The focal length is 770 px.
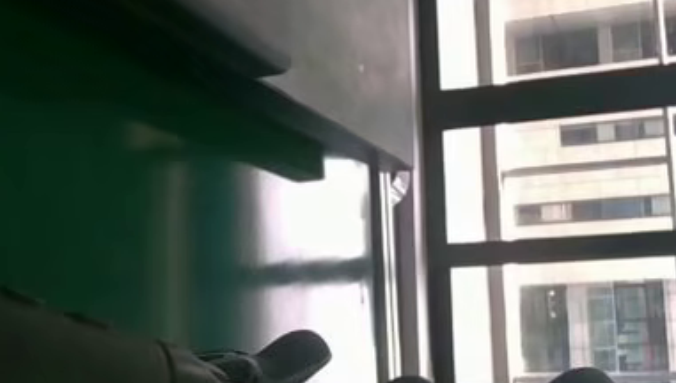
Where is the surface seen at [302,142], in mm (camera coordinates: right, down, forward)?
(-31, -45, 709)

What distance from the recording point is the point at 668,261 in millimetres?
2702

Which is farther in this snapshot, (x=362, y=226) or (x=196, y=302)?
(x=362, y=226)

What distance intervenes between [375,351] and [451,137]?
7.974 ft

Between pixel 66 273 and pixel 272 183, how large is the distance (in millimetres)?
247

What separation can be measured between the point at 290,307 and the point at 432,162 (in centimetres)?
261.2

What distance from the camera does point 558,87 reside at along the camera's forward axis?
301.9 cm

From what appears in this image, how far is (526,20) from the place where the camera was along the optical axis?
10.292 ft

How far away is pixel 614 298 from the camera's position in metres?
2.775

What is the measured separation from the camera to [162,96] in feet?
1.673

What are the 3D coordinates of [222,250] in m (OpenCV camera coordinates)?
(-0.082, 0.044, 0.570)

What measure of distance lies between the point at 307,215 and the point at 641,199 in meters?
2.389

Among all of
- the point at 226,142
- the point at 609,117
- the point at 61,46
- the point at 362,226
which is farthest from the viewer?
the point at 609,117

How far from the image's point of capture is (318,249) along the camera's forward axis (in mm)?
725

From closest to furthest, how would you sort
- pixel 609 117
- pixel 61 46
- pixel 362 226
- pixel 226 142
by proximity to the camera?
pixel 61 46
pixel 226 142
pixel 362 226
pixel 609 117

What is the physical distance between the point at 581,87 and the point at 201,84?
105.60 inches

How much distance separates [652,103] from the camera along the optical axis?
9.266 feet

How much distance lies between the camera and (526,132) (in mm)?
3054

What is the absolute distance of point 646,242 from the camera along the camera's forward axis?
2.747 m

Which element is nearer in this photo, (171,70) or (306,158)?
(171,70)

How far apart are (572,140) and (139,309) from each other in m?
2.708

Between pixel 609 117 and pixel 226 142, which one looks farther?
pixel 609 117

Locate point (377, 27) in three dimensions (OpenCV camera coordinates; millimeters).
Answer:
(40, -162, 757)
